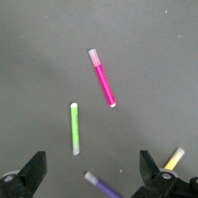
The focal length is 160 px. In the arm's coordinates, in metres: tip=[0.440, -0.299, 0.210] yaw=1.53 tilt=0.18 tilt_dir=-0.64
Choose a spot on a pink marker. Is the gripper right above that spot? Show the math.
Pink marker: at (104, 84)
Where the gripper would land: (108, 106)
Error right in the picture ≈ -0.005 m
Error up in the picture ≈ 0.053 m
Picture right, in the arm's axes = (cos(yaw), sin(yaw)) = (cos(1.53), sin(1.53)) = (0.041, 0.999)
Picture up, in the arm's axes = (-sin(yaw), cos(yaw)) = (-0.999, 0.041)
Move = error right * picture right + error up * picture up = -0.005 * (0.041, 0.999) + 0.053 * (-0.999, 0.041) = (-0.053, -0.003) m
New position = tip + move = (0.440, -0.299) + (-0.053, -0.003) = (0.387, -0.302) m
Length of the move = sqrt((-0.053)^2 + (-0.003)^2) = 0.053 m
Lined up (within 0.02 m)? 0.053 >= 0.02, so no
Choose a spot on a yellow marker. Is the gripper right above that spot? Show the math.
Yellow marker: at (174, 158)
Where the gripper would land: (108, 106)
Error right in the picture ≈ 0.157 m
Error up in the picture ≈ -0.128 m
Picture right, in the arm's axes = (cos(yaw), sin(yaw)) = (cos(1.53), sin(1.53)) = (0.041, 0.999)
Picture up, in the arm's axes = (-sin(yaw), cos(yaw)) = (-0.999, 0.041)
Move = error right * picture right + error up * picture up = 0.157 * (0.041, 0.999) + (-0.128) * (-0.999, 0.041) = (0.134, 0.152) m
New position = tip + move = (0.440, -0.299) + (0.134, 0.152) = (0.574, -0.147) m
Length of the move = sqrt(0.134^2 + 0.152^2) = 0.203 m
Lined up (within 0.02 m)? 0.203 >= 0.02, so no
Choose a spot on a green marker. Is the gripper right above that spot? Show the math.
Green marker: at (75, 129)
Where the gripper would land: (108, 106)
Error right in the picture ≈ -0.077 m
Error up in the picture ≈ -0.052 m
Picture right, in the arm's axes = (cos(yaw), sin(yaw)) = (cos(1.53), sin(1.53)) = (0.041, 0.999)
Picture up, in the arm's axes = (-sin(yaw), cos(yaw)) = (-0.999, 0.041)
Move = error right * picture right + error up * picture up = -0.077 * (0.041, 0.999) + (-0.052) * (-0.999, 0.041) = (0.049, -0.079) m
New position = tip + move = (0.440, -0.299) + (0.049, -0.079) = (0.489, -0.378) m
Length of the move = sqrt(0.049^2 + (-0.079)^2) = 0.093 m
Lined up (within 0.02 m)? 0.093 >= 0.02, so no
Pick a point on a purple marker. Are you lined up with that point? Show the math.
Purple marker: at (102, 187)
Where the gripper would land: (108, 106)
Error right in the picture ≈ -0.018 m
Error up in the picture ≈ -0.219 m
Picture right, in the arm's axes = (cos(yaw), sin(yaw)) = (cos(1.53), sin(1.53)) = (0.041, 0.999)
Picture up, in the arm's axes = (-sin(yaw), cos(yaw)) = (-0.999, 0.041)
Move = error right * picture right + error up * picture up = -0.018 * (0.041, 0.999) + (-0.219) * (-0.999, 0.041) = (0.218, -0.027) m
New position = tip + move = (0.440, -0.299) + (0.218, -0.027) = (0.658, -0.326) m
Length of the move = sqrt(0.218^2 + (-0.027)^2) = 0.220 m
Lined up (within 0.02 m)? 0.220 >= 0.02, so no
